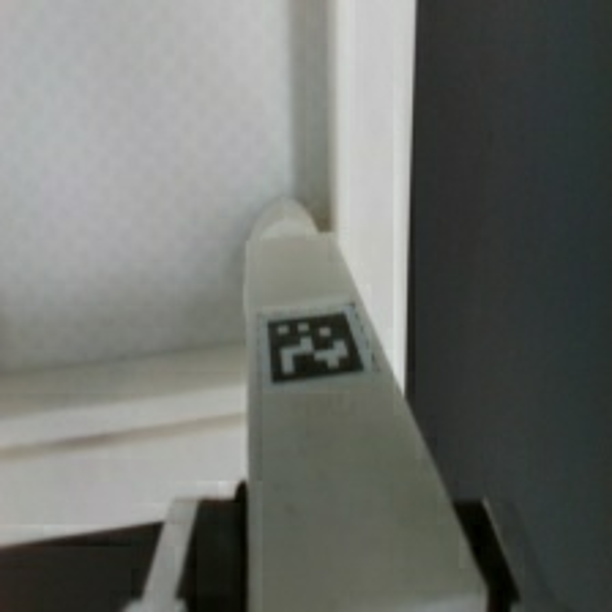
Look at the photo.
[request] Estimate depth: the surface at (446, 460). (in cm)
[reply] 21.4 centimetres
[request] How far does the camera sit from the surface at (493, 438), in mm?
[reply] 215 millimetres
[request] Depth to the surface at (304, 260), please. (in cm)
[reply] 12.4 centimetres
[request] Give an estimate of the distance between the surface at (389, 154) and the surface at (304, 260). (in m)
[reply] 0.050 metres
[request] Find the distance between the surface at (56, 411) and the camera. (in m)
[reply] 0.163 metres
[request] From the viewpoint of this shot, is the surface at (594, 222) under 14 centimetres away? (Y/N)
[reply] N
